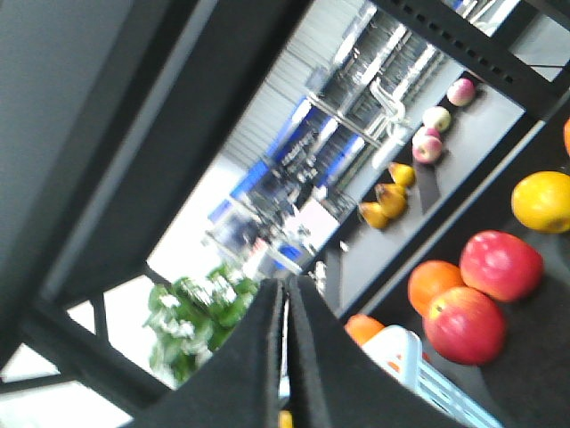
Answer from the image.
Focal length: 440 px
Query: From this vantage point, how far off is the spot at pixel column 551, row 181? Use a full sentence.
Result: The distance from the camera to the spot at pixel column 551, row 181 is 21.9 inches.
Query: Along the camera's optical axis, how much farther is the spot at pixel column 110, row 380 than the spot at pixel column 240, row 384? Use a full sentence.
Result: The depth of the spot at pixel column 110, row 380 exceeds that of the spot at pixel column 240, row 384 by 36.7 inches.
Query: Does the spot at pixel column 527, row 389 sit beyond the 25 inches mark from the camera? Reply YES or NO.
Result: NO
Query: Depth of the spot at pixel column 521, row 209 from the viewer? Use a full sentence.
Result: From the lens, the spot at pixel column 521, row 209 is about 22.7 inches away.
Query: what is distance between the spot at pixel column 551, row 181 and the spot at pixel column 475, row 339
Use a full sentence.
Result: Taking depth into account, the spot at pixel column 551, row 181 and the spot at pixel column 475, row 339 are 8.7 inches apart.
Query: camera to the spot at pixel column 475, row 339 distance pls
Use a full sentence.
Result: From the lens, the spot at pixel column 475, row 339 is about 20.6 inches away.
Query: Is the spot at pixel column 534, row 399 in excess of 9 inches from the lens? Reply YES or NO.
Result: YES
